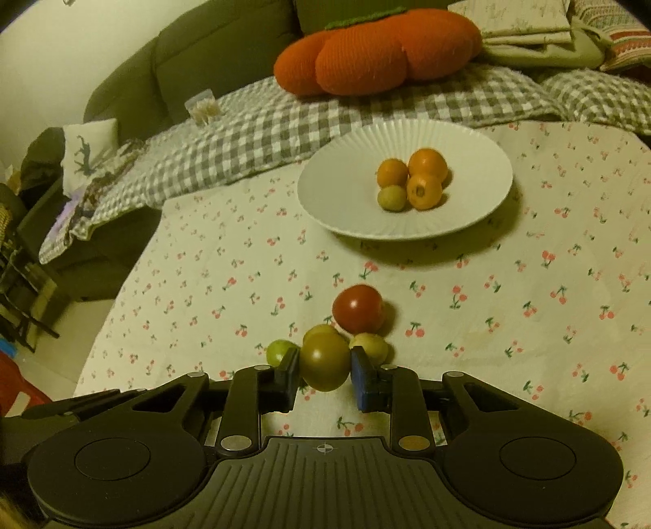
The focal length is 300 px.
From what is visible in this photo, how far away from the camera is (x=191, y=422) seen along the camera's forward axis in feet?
0.222

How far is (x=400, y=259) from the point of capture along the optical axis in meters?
0.257

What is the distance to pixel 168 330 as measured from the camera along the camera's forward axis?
1.005 ft

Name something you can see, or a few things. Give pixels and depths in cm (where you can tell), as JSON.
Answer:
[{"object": "red tomato", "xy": [358, 307], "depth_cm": 20.6}, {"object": "small green fruit", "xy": [278, 352]}, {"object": "white ribbed plate", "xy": [346, 212], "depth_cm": 28.1}, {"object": "small yellow-green fruit", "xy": [391, 198], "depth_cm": 27.5}, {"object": "olive-yellow round fruit", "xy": [325, 359], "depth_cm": 12.9}, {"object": "yellowish fruit", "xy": [371, 346]}]

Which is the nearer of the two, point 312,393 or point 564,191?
point 312,393

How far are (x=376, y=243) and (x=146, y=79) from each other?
1221 millimetres

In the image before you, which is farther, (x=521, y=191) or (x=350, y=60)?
(x=350, y=60)

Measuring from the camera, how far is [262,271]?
0.311m

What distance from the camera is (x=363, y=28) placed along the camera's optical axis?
0.329m

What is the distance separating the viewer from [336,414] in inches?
7.55

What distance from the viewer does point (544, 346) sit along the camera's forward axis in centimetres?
16.3

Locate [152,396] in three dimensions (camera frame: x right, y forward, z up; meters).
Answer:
(-0.051, 0.074, -0.034)

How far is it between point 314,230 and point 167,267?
228 mm

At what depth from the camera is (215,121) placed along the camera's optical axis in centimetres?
57.7

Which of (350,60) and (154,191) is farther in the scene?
(154,191)

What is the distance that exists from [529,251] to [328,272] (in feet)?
0.585

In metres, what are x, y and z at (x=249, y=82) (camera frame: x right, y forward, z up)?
(-0.247, 0.797, 0.634)

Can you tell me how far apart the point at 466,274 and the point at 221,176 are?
410mm
